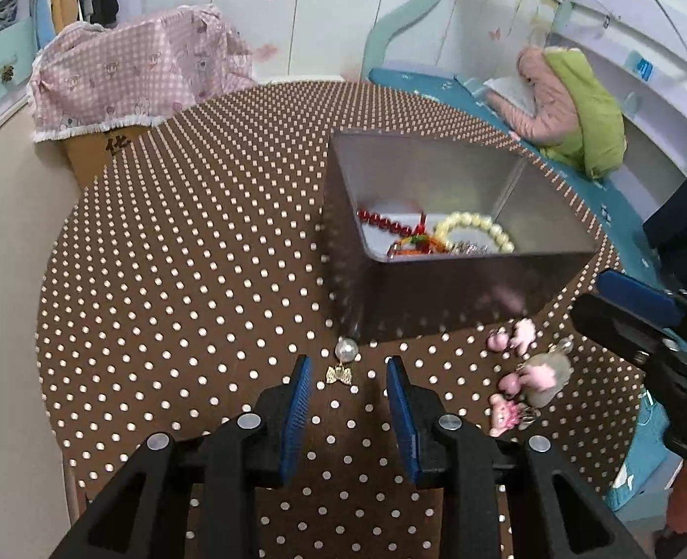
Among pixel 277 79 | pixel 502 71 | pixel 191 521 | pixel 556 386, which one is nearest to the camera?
pixel 191 521

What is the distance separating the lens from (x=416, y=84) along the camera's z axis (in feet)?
4.029

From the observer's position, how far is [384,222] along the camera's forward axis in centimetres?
19.9

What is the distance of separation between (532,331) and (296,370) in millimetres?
147

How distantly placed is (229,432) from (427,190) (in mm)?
187

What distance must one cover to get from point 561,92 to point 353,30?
996 mm

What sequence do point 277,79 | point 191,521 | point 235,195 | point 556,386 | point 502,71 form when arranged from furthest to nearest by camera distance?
point 502,71, point 277,79, point 235,195, point 556,386, point 191,521

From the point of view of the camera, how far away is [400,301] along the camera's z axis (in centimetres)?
12.3

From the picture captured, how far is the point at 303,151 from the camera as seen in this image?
255 mm

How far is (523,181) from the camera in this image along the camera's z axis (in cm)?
18.1

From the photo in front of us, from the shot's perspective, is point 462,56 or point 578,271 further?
point 462,56

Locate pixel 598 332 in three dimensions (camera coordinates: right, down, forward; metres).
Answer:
(0.103, 0.020, 0.089)

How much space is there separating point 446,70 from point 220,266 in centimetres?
177.6

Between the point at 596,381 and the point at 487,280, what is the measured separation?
13.7cm

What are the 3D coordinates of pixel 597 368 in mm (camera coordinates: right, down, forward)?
(184, 63, 155)

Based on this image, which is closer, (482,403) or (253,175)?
(482,403)

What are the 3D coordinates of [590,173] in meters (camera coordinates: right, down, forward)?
(1.087, -0.478, 0.956)

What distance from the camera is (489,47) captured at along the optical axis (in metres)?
1.209

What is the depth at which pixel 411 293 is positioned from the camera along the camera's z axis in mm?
120

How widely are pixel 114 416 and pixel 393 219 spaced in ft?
0.698

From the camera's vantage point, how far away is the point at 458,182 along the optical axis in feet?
0.641

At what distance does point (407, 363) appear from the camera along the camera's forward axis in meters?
0.150

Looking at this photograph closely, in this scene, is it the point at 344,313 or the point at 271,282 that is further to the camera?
the point at 271,282
